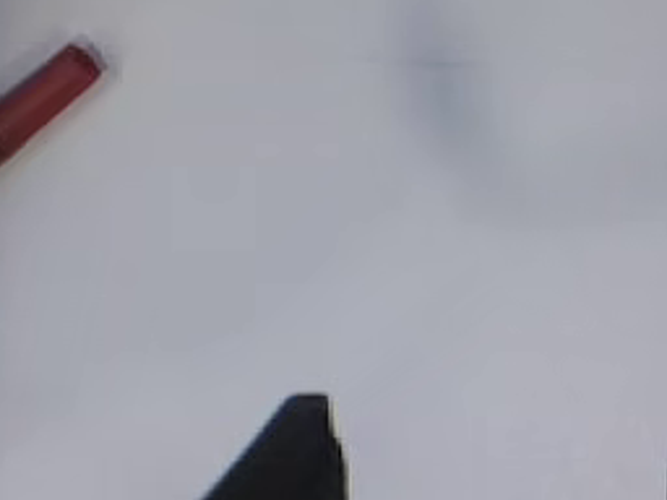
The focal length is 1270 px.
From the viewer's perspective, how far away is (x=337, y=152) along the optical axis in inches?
13.78

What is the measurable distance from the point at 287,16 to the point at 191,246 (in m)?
0.07

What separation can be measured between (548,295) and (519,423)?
0.119 feet

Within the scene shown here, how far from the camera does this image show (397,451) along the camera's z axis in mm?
359

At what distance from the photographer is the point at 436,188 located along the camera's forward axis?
0.34 m

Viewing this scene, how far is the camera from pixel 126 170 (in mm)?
367

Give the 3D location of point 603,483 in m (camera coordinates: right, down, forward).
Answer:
(0.073, 0.063, 0.345)

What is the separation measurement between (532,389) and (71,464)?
13.5cm

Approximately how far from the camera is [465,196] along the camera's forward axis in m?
0.34

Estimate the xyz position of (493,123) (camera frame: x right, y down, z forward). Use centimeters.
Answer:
(4.2, -3.4, 33.7)

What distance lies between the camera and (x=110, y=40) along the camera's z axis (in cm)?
36.2

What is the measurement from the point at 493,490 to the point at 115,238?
4.98 inches

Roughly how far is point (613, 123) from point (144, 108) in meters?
0.13

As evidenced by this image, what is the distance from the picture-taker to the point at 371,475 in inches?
14.28

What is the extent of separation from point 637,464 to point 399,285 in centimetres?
8.0

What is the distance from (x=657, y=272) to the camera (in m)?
0.33

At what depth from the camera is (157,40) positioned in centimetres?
35.9

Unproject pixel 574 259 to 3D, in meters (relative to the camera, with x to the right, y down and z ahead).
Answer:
(0.064, 0.003, 0.337)
